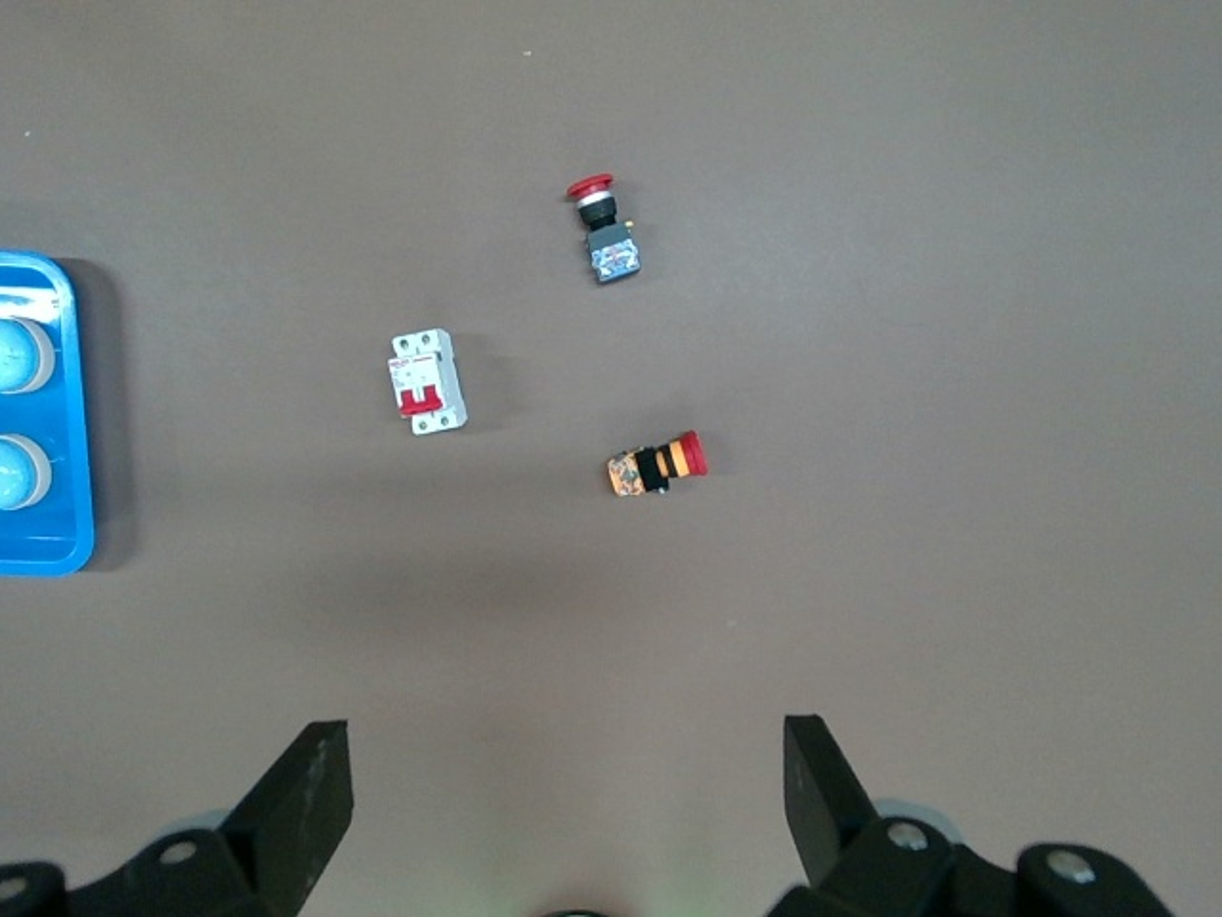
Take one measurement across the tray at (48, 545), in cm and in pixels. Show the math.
Physical span ≈ 25.9 cm
Edges: (48, 258), (48, 575)
Apparent span = 575 - 258 = 317 px
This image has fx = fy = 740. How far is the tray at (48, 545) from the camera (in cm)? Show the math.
Distance from the camera = focal length × physical span / apparent span = 740 × 25.9 / 317 = 60.5 cm
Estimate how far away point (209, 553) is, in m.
0.639
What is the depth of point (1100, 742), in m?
0.654
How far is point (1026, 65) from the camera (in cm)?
57.0
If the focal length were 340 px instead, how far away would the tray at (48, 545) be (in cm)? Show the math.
Distance from the camera = focal length × physical span / apparent span = 340 × 25.9 / 317 = 27.8 cm
